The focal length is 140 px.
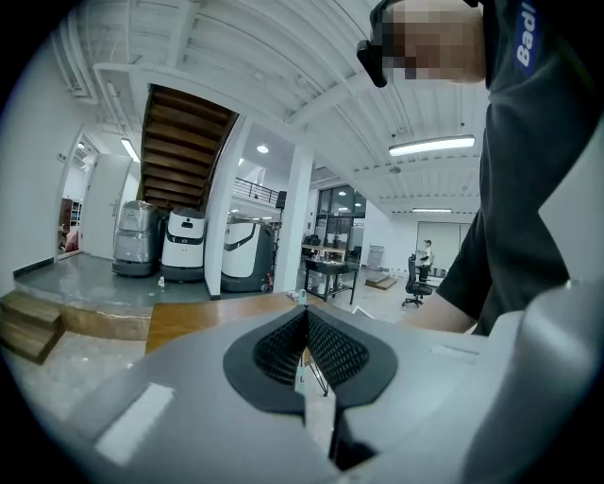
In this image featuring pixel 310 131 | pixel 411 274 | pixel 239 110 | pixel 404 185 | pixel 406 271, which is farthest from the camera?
pixel 406 271

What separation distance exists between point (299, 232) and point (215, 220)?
43.04 inches

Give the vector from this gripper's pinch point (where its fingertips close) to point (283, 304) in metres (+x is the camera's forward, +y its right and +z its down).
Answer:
(0.742, -0.139, 0.375)

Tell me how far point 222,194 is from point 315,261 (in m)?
1.624

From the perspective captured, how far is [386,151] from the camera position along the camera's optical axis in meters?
2.049

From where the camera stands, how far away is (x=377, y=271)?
5.254 metres

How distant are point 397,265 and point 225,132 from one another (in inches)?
246.61

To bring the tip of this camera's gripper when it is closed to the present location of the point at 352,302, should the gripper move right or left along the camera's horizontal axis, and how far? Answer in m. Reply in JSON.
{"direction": "right", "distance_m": 0.986}

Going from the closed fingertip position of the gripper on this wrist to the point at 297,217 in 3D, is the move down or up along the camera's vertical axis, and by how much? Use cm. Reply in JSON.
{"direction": "up", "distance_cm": 31.6}

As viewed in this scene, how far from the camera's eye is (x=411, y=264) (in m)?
2.706

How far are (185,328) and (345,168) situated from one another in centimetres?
320.4

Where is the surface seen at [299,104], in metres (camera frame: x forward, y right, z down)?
(1.468, -0.062, -1.738)

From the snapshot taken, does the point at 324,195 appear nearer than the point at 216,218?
No

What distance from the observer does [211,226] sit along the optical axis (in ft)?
5.718

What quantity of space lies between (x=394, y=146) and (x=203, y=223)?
9.791 feet

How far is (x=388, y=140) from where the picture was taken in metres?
1.812

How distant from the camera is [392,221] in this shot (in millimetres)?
5034

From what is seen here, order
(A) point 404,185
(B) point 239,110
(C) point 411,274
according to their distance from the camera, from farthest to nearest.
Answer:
(A) point 404,185, (C) point 411,274, (B) point 239,110

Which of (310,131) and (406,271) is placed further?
(406,271)

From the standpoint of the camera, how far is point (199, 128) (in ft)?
4.796

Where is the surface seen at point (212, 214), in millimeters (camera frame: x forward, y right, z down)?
(1813, -1296, -330)

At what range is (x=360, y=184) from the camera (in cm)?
321.1

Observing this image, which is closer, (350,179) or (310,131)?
(310,131)

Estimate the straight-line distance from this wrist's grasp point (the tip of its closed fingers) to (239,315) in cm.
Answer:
71.8

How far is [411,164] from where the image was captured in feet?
7.113

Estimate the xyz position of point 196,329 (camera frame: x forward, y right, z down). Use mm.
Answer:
(443, -440, 377)

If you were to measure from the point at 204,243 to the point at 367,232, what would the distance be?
215.18 inches
